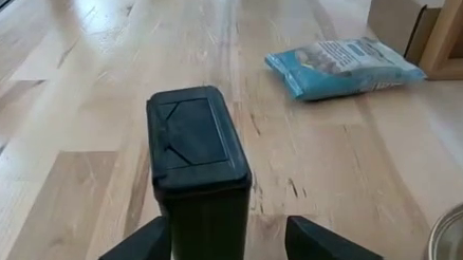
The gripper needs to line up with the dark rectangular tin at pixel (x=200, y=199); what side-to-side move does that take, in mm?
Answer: 10 mm left
